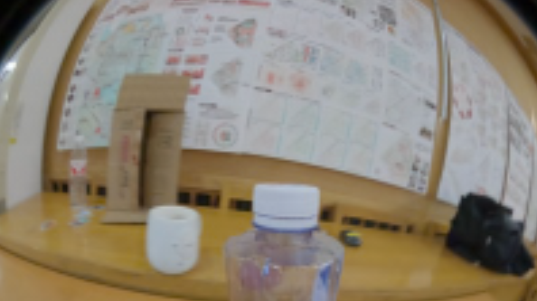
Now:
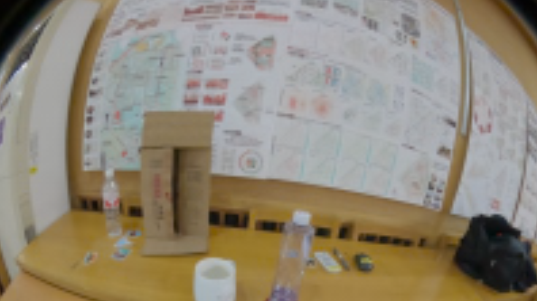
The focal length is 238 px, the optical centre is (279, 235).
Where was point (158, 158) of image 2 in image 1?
[129, 119]
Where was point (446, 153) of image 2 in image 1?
[427, 134]
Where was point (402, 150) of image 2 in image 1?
[383, 128]
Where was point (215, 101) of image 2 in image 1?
[193, 76]
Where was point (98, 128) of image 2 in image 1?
[77, 106]
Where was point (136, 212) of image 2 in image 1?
[103, 191]
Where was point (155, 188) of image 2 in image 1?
[123, 151]
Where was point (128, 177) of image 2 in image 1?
[99, 155]
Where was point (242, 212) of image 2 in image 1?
[215, 192]
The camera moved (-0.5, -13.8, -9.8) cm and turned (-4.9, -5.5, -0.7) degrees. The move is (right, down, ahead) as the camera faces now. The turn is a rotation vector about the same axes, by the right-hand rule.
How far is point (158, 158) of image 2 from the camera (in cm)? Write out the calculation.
Match in image 1: (129, 119)
Lens distortion: too large to triangulate
Depth by eye: about 59.1 cm
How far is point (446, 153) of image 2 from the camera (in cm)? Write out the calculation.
Match in image 1: (427, 134)
Lens distortion: too large to triangulate
Depth by eye: about 83.6 cm
